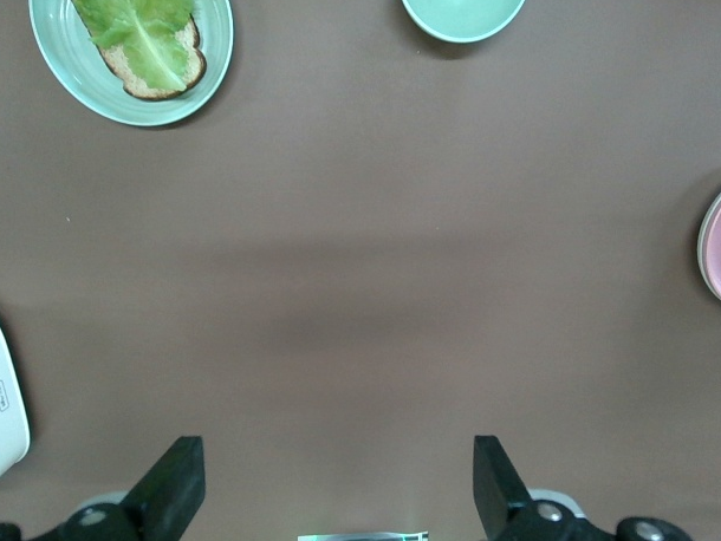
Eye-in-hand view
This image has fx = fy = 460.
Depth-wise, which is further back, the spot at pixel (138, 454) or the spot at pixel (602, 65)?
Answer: The spot at pixel (138, 454)
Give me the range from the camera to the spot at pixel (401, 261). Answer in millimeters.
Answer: 563 millimeters
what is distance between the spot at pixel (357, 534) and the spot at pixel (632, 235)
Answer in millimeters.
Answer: 565 millimeters
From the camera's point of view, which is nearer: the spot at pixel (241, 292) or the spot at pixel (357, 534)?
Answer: The spot at pixel (241, 292)
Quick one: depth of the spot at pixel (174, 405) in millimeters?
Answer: 607 millimeters
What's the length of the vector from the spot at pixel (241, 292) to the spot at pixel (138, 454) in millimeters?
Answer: 279 millimeters
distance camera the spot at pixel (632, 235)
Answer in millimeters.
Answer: 563 millimeters
